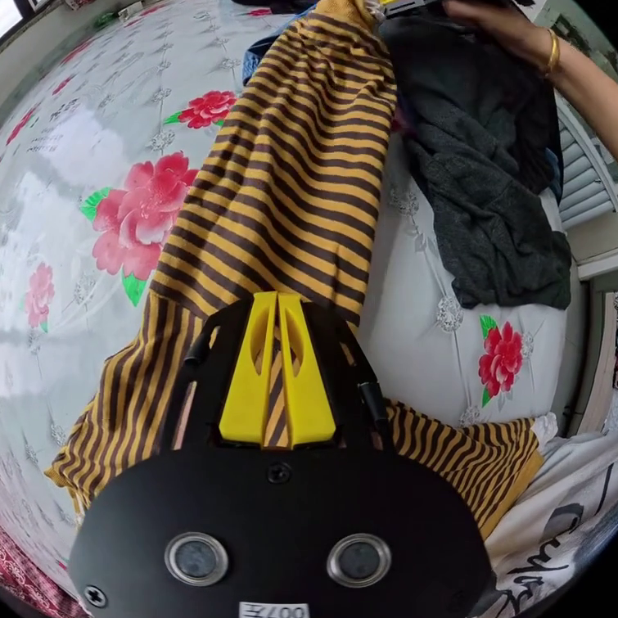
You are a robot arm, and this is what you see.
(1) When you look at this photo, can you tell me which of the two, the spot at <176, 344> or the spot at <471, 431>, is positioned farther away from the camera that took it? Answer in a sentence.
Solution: Measured from the camera, the farther of the spot at <176, 344> and the spot at <471, 431> is the spot at <471, 431>.
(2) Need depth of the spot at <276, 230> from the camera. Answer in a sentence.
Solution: The distance between the lens and the spot at <276, 230> is 16.2 cm.
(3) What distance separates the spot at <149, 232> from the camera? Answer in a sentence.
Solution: Looking through the camera, the spot at <149, 232> is about 17.7 cm away.
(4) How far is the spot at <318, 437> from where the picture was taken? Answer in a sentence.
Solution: In this image, the depth of the spot at <318, 437> is roughly 6.3 cm.
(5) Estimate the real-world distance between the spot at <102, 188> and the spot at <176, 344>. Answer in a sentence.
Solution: Measured point to point, the spot at <102, 188> and the spot at <176, 344> are 21.7 cm apart.
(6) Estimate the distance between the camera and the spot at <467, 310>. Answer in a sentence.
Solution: The camera sees the spot at <467, 310> at a depth of 20.2 cm.
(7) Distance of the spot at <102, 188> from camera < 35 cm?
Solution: yep
